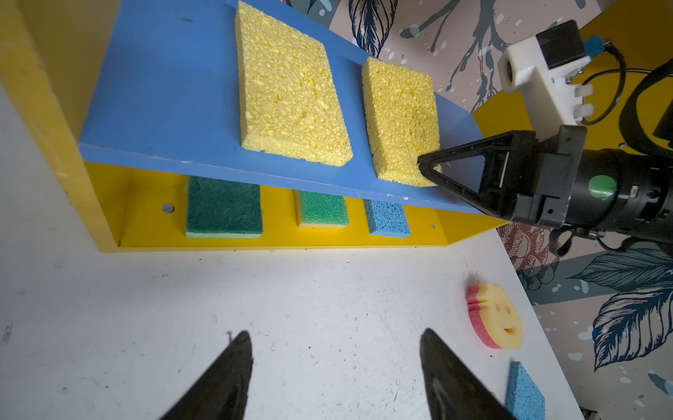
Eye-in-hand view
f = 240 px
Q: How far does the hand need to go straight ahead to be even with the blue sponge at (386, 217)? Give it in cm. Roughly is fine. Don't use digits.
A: Twenty-six centimetres.
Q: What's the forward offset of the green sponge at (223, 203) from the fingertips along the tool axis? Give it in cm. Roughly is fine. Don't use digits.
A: Fifteen centimetres.
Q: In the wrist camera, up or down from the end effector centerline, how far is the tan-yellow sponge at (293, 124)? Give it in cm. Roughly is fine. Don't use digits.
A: Up: six centimetres.
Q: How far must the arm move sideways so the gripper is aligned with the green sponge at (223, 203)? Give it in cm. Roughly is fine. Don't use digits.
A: Left: eleven centimetres.
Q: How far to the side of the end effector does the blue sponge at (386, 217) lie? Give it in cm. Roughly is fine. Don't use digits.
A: Right: eight centimetres.
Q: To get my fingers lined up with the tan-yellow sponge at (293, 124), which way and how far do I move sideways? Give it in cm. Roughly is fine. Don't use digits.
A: Left: three centimetres.
